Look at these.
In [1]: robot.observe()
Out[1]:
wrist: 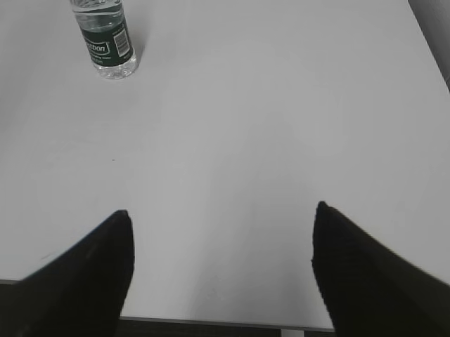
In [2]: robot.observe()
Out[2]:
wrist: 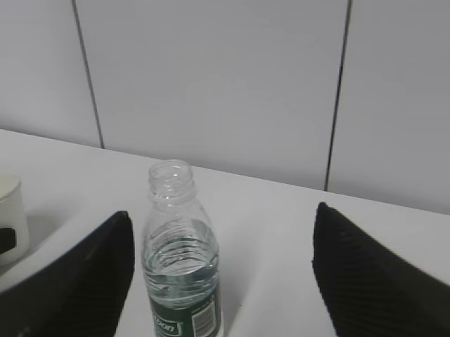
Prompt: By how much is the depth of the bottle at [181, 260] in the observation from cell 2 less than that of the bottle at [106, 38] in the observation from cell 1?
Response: 171 millimetres

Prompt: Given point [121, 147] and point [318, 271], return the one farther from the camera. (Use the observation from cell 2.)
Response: Point [121, 147]

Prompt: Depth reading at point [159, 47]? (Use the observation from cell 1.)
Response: Roughly 519 millimetres

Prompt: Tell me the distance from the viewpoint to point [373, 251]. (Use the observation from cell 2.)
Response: Roughly 87 millimetres

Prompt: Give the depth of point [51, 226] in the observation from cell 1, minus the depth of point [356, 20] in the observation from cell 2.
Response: -57 millimetres

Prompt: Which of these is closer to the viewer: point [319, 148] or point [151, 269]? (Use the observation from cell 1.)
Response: Point [151, 269]

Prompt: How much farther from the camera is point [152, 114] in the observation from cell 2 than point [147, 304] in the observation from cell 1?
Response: 276 millimetres

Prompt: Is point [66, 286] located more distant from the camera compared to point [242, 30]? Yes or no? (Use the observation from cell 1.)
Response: No

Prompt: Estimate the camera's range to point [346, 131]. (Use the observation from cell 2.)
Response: Roughly 478 millimetres

